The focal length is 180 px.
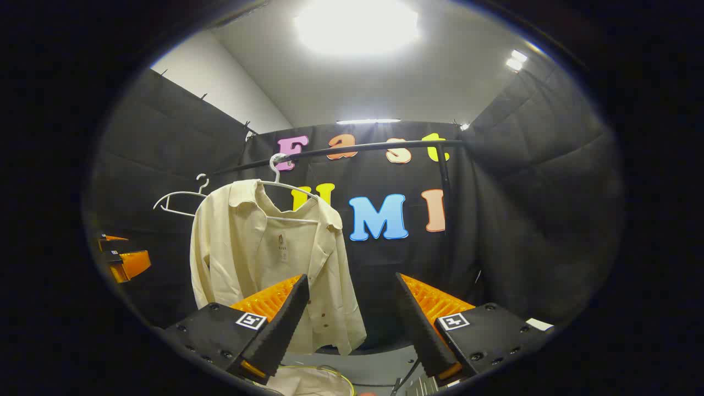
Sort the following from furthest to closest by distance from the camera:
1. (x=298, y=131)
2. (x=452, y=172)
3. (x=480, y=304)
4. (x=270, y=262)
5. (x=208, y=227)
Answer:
(x=298, y=131), (x=452, y=172), (x=480, y=304), (x=270, y=262), (x=208, y=227)

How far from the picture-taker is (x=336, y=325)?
0.43m

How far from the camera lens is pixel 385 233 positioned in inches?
40.45

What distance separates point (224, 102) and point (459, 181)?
2678 mm

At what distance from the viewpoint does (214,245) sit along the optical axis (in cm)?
28.9

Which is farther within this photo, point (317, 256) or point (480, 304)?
point (480, 304)

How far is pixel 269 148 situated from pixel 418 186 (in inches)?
46.37

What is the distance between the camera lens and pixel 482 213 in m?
0.87

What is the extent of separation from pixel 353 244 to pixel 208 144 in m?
1.31

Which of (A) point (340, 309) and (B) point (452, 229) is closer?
(A) point (340, 309)

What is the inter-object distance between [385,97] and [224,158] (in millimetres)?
2397

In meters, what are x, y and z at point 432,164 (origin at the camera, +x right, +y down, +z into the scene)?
(0.553, -0.298, 1.119)

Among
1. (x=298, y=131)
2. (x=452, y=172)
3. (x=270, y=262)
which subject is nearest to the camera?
(x=270, y=262)

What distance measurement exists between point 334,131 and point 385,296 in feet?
4.48

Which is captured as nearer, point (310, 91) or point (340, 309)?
point (340, 309)

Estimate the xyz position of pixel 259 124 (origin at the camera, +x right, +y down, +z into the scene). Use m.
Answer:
(-1.430, -1.341, 2.161)

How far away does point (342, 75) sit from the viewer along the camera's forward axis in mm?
1792

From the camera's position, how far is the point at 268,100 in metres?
2.22

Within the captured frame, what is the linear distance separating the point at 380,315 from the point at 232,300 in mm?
941

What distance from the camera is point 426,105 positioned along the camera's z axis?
7.561ft

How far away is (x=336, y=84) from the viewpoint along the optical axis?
197.0cm

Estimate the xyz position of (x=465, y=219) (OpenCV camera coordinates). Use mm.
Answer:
(733, 125, 981)

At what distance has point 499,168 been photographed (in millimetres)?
733
